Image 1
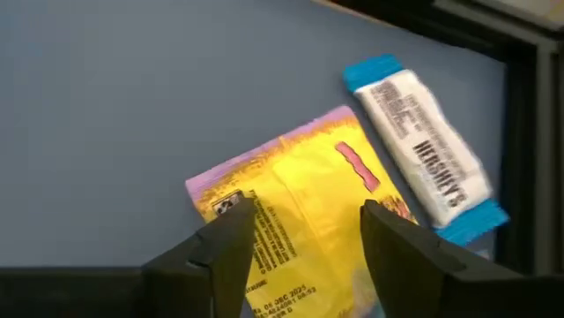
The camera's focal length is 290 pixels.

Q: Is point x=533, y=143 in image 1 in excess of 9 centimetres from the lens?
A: Yes.
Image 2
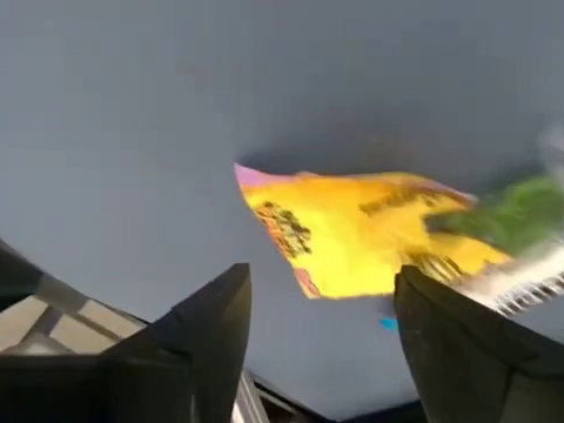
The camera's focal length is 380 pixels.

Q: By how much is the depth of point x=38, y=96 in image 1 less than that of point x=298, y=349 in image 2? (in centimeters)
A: 8.2 centimetres.
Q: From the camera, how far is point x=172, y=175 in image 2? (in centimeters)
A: 13.8 centimetres.
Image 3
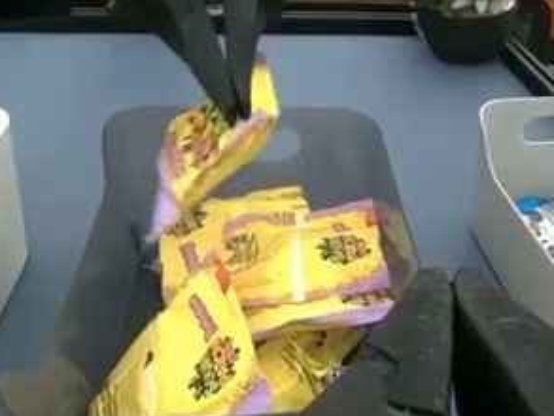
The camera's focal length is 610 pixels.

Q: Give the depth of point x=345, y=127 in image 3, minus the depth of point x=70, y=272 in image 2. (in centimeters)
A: 14.9 centimetres.
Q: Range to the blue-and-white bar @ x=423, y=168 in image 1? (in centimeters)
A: 12.0 centimetres.
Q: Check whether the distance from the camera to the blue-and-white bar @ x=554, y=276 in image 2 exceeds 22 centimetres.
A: No.
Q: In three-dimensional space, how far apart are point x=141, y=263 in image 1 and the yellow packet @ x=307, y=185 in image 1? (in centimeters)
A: 6.8 centimetres.
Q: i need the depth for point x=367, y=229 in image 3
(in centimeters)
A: 28.6 centimetres.
